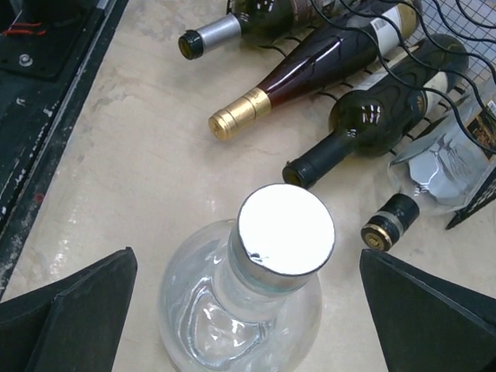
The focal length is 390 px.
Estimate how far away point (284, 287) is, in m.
0.129
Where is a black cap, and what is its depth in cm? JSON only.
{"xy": [190, 41], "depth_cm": 41.0}
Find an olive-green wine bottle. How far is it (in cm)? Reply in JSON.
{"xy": [271, 12], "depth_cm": 44.8}
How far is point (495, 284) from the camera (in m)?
0.394
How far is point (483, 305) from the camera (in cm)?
8.2
